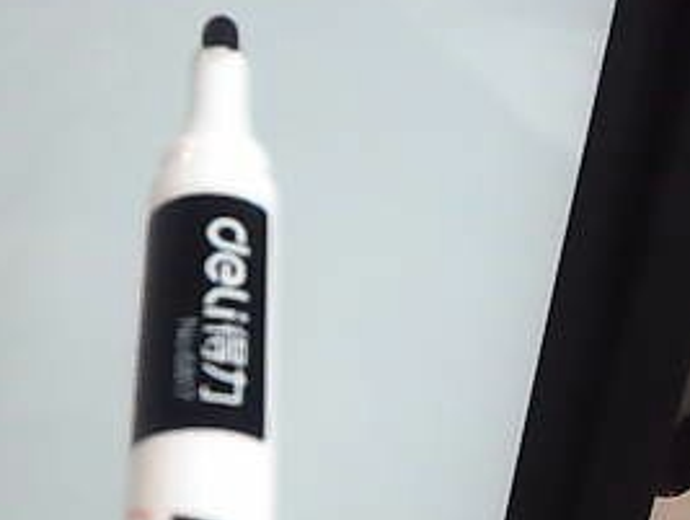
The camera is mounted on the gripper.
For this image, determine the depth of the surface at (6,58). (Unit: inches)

Looks like 11.3in.

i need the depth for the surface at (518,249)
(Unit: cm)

Looks like 31.3cm.

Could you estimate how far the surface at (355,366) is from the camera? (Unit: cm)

32.1cm.

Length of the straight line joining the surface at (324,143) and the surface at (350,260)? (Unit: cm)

3.2cm or so.

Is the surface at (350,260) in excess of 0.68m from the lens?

no

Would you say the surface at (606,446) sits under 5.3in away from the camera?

no

